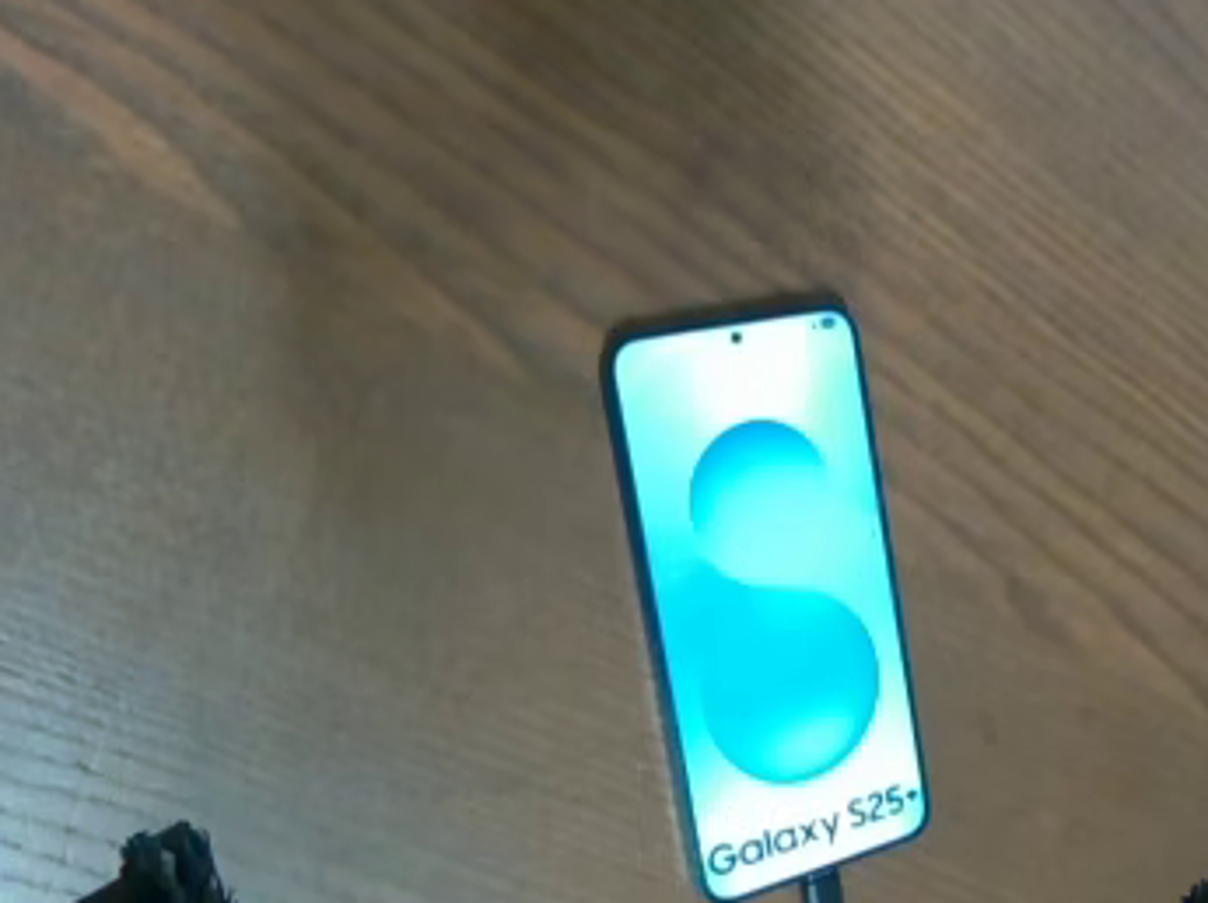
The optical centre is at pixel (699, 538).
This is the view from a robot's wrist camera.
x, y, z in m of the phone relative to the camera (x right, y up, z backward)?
(0.007, 0.042, -0.304)
